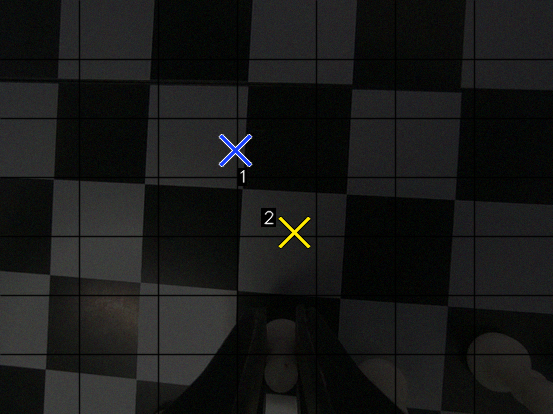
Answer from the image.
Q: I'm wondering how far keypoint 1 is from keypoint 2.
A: Approx. 3.1 centimetres.
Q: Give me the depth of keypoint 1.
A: Approx. 10.4 centimetres.
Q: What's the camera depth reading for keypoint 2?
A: Approx. 10.3 centimetres.
